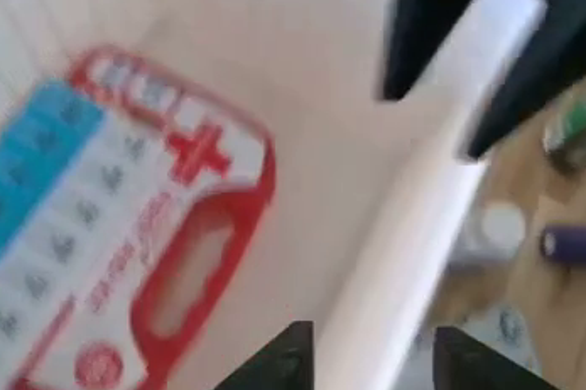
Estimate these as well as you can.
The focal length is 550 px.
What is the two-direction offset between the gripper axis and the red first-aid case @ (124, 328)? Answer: left 14.8 centimeters / down 11.0 centimeters
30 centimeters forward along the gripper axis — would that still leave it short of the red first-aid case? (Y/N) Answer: N
